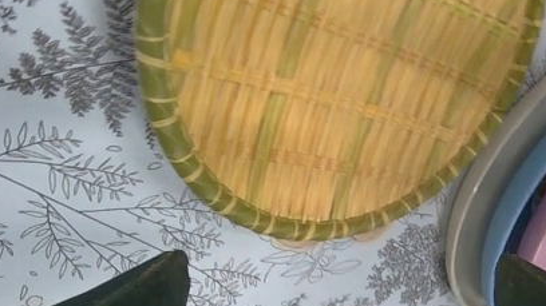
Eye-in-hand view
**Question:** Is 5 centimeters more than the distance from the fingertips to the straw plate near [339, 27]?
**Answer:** No.

